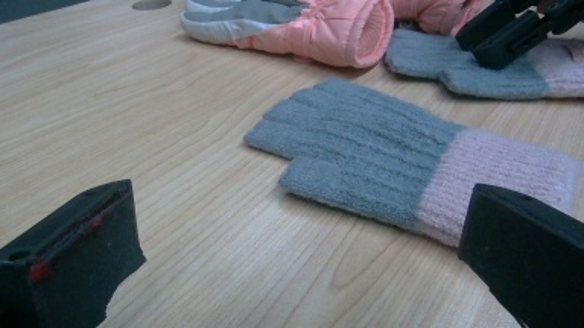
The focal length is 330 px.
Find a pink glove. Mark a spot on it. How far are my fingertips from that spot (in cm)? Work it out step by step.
Where the fingertips would meet: pixel (295, 204), depth ~ 11.4 cm
Pink glove: pixel (333, 32), depth ~ 24.2 cm
Forward = object depth - fingertip depth = 24.2 - 11.4 = 12.8 cm
Right of the fingertips ~ 3.9 cm
Down from the fingertips ~ -11.8 cm
Distance = sqrt(forward**2 + right**2 + down**2) = sqrt(12.8**2 + 3.9**2 + (-11.8)**2) = 17.8 cm
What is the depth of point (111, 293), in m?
0.079
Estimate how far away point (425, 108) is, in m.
0.225
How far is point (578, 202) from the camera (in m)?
0.161
